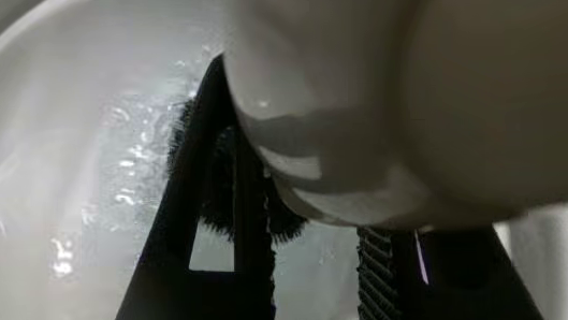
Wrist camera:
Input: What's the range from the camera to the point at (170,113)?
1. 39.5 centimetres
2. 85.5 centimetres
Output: 1
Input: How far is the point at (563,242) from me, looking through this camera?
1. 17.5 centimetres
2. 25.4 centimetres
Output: 2
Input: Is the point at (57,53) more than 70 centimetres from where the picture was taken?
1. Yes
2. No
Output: 2
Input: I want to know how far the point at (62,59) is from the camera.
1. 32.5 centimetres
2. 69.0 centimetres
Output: 1
